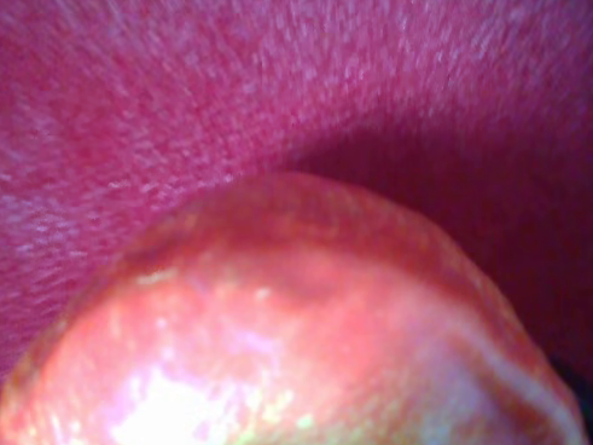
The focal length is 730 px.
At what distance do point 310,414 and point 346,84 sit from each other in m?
0.093

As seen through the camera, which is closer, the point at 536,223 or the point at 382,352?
the point at 382,352

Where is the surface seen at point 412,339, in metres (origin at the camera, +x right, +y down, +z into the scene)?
(0.012, 0.012, 0.075)

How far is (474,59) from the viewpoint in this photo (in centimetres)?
15.0

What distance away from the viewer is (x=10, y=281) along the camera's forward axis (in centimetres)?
15.9

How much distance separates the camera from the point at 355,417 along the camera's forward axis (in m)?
0.072

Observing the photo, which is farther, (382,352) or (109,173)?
(109,173)

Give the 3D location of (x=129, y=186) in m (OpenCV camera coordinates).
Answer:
(-0.036, -0.008, 0.155)

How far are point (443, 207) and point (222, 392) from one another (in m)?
0.094

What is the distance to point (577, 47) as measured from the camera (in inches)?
5.89

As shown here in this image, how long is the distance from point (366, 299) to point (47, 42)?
0.105 metres

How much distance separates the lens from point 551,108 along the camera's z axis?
15.2cm

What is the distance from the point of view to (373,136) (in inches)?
6.02

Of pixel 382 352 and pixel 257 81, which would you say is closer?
pixel 382 352

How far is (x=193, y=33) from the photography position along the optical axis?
0.491ft

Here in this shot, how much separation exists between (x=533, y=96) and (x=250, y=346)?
10.2cm

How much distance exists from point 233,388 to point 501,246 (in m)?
0.099

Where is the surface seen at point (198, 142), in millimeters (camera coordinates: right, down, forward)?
(-21, -17, 153)

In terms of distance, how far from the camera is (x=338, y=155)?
6.05 inches

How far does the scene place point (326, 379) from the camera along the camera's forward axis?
0.237 ft
